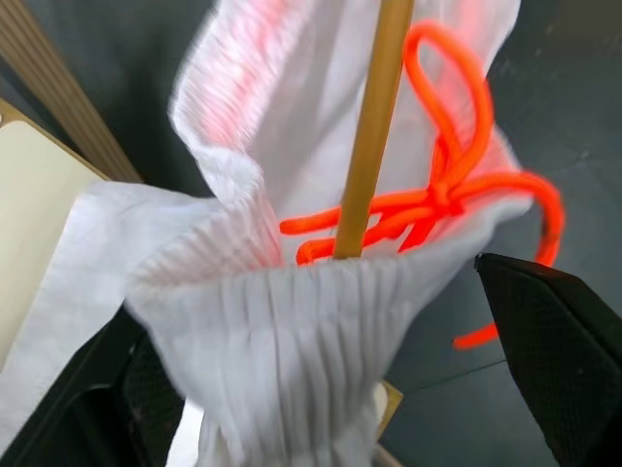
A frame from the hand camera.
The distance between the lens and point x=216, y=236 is 3 inches.
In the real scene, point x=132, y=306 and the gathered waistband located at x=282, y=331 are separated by 1 inch, point to point.
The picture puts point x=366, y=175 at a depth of 3 inches.
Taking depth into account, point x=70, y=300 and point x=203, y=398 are 10 inches apart.
